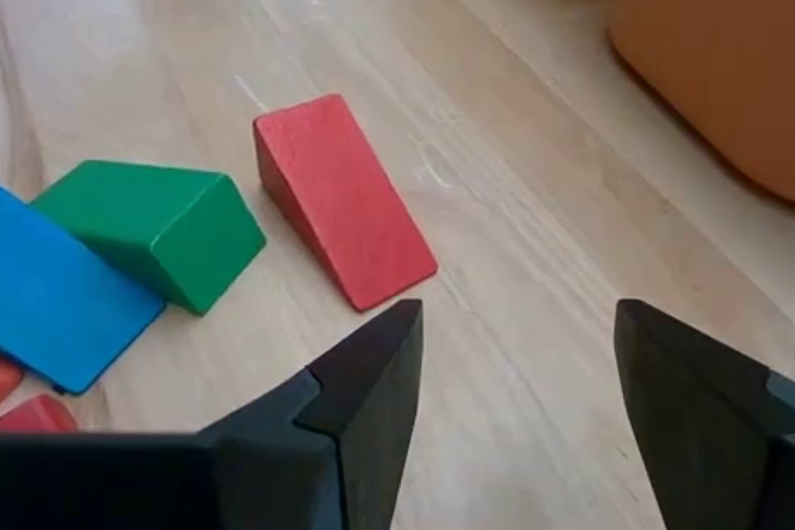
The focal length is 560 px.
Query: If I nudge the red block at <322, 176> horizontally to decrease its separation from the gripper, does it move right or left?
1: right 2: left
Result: 1: right
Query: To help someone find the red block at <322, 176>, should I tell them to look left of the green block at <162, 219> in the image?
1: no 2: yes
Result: 1: no
